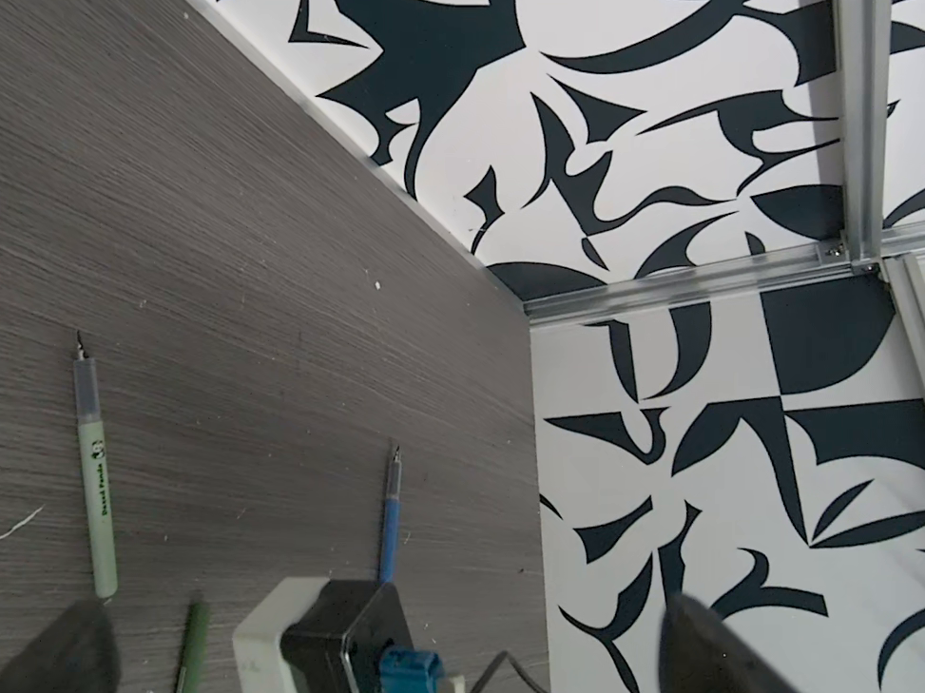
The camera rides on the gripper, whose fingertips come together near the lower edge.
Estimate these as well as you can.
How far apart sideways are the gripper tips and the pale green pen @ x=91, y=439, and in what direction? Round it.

From here, 14 cm left.

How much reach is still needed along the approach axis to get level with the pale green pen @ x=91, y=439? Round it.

It's 19 cm.

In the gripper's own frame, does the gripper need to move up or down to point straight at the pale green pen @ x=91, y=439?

You'd move down.

